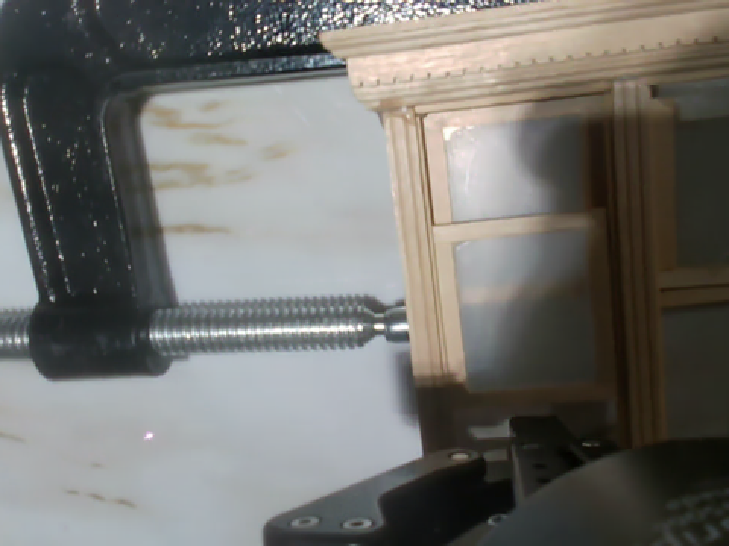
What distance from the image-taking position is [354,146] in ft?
0.728

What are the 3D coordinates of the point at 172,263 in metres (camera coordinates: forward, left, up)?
(0.242, 0.065, 0.003)

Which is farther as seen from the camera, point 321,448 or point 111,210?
point 321,448

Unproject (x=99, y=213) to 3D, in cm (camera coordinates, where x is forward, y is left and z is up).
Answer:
(22.6, 8.3, 1.9)

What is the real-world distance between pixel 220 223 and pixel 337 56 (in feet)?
0.252

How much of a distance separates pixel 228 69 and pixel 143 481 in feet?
0.523

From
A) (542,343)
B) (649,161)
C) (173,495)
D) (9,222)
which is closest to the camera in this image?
(649,161)

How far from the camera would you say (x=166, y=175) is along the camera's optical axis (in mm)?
234

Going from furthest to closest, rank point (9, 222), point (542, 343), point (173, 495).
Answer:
point (173, 495) → point (9, 222) → point (542, 343)

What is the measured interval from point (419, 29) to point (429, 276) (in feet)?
0.230

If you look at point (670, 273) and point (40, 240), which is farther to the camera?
point (40, 240)

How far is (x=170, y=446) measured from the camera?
0.868ft

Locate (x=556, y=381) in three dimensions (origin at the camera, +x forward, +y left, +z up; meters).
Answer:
(0.214, -0.061, -0.035)

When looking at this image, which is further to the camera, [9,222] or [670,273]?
[9,222]

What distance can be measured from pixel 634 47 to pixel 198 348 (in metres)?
0.159

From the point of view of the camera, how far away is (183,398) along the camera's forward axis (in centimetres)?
25.8

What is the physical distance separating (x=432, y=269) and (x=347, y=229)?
38 mm

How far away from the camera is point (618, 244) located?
0.627ft

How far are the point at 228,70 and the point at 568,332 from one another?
130 millimetres

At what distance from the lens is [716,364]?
0.222 metres

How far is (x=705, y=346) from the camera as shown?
0.220 meters

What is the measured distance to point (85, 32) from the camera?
21.2cm

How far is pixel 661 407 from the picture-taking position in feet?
0.664
